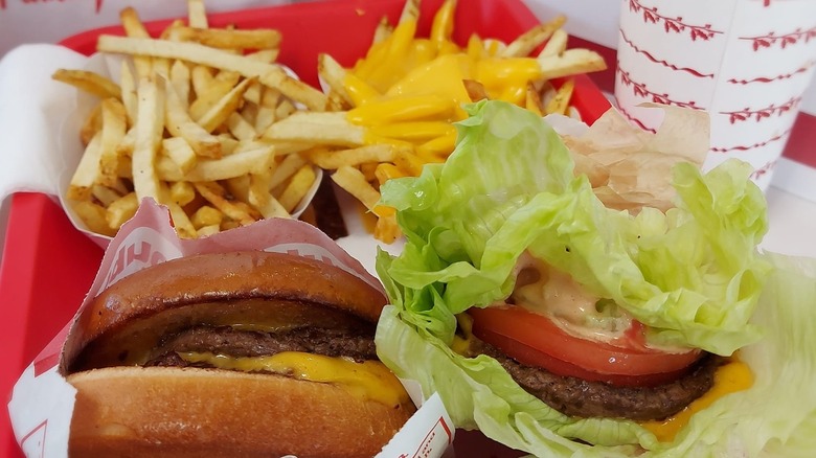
**Guess how far the golden brown fry at pixel (218, 62) is from the lens. (in cm) Leave out the unit.**
58.7

**For this image, determine the depth of the tomato slice at pixel (576, 350). (in cm) Leave out the unit.**
38.0

**How far from the camera would you say the toasted bun top is (cm)? Leave out the unit.**
39.4

**What distance separates pixel (416, 116) from the camera (cm)? Leave out the unit.**
56.2

**Which is nearer to the camera, would you say: the beef patty at pixel (605, 392) or pixel (16, 357)?**
beef patty at pixel (605, 392)

**Q: distance between pixel (16, 357) and the tomato slice at pixel (576, 350) (cm)? Leave out the unit.**
22.1

**the depth at pixel (293, 27) (cm)? Leave out the unit.**
66.8

**How far from the camera would you say pixel (490, 316) is (cm)? Leave out the unit.**
39.7

